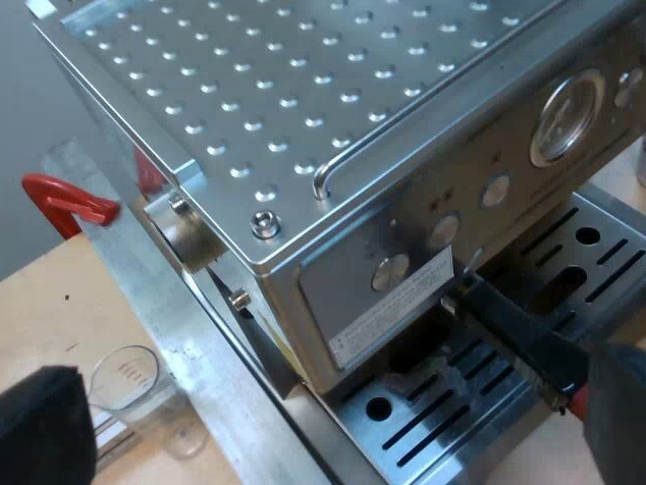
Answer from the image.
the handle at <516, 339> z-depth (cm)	30
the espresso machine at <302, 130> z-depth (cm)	24
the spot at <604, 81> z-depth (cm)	27
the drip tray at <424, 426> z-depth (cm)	43
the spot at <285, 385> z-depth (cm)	47
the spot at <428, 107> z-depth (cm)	23
